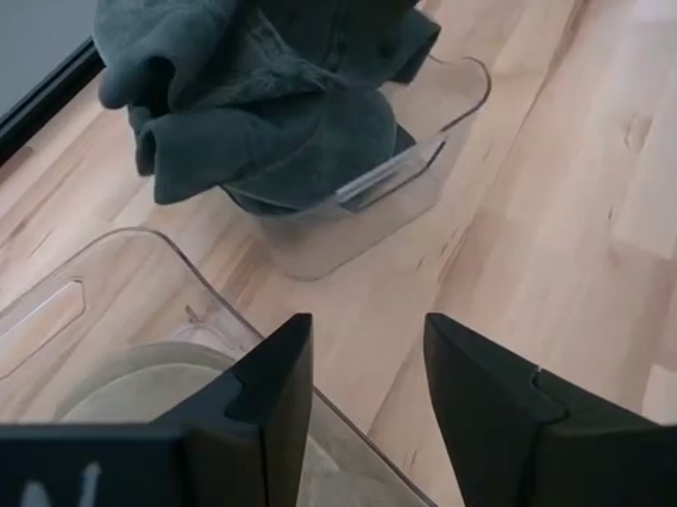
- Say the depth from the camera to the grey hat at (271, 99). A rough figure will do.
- Close to 10 in.
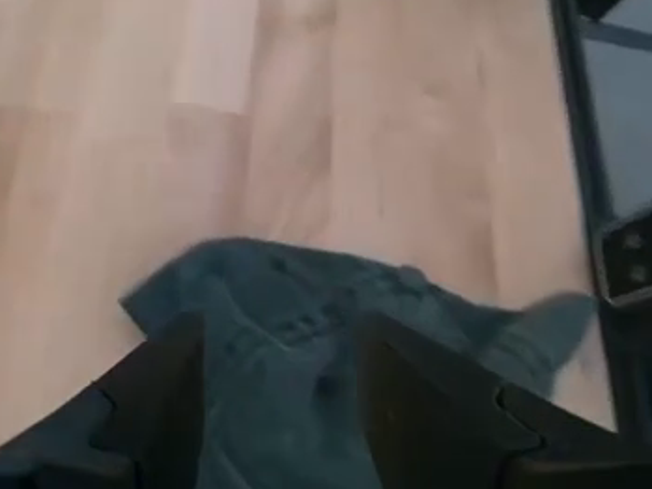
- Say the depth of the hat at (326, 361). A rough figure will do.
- Close to 10 in.
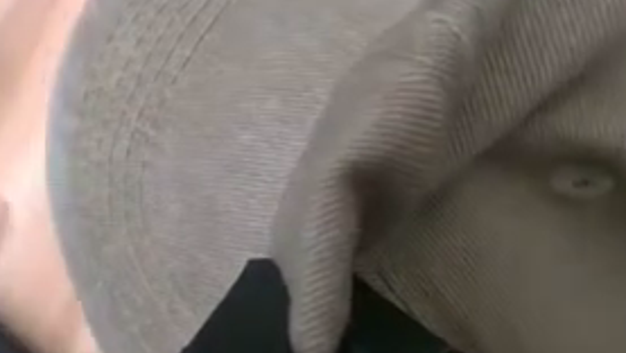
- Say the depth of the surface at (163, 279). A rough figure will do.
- Close to 5 in.
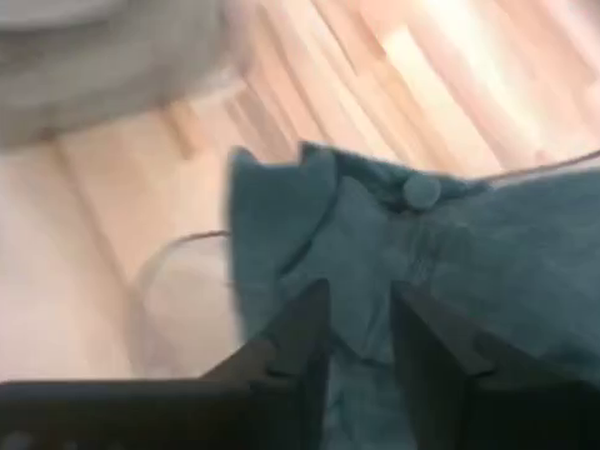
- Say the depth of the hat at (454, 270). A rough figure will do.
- Close to 6 in.
